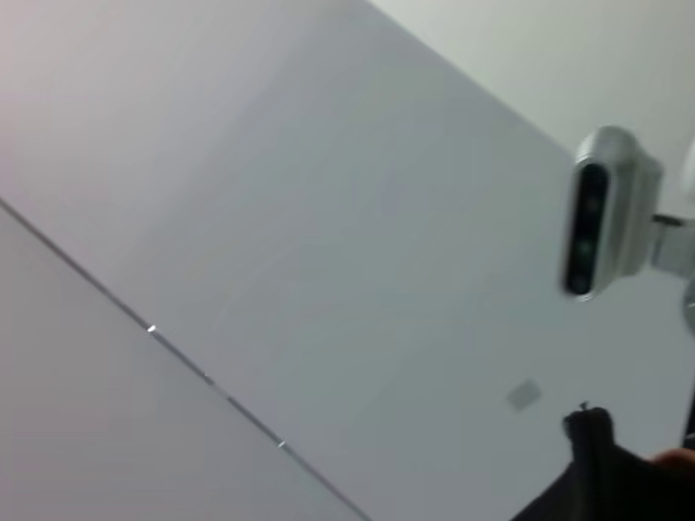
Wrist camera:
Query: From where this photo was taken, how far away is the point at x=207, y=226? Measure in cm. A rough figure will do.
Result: 96 cm
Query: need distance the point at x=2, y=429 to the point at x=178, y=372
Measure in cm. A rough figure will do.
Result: 25 cm
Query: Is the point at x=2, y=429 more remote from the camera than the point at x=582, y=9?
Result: no
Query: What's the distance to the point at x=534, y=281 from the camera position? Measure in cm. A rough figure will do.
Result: 86 cm
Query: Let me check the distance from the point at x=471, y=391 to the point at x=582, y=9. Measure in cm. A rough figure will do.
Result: 42 cm
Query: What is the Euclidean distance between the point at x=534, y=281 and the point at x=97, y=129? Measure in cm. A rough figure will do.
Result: 50 cm
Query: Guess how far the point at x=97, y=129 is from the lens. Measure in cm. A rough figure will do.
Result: 100 cm
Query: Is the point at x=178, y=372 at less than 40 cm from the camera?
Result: no
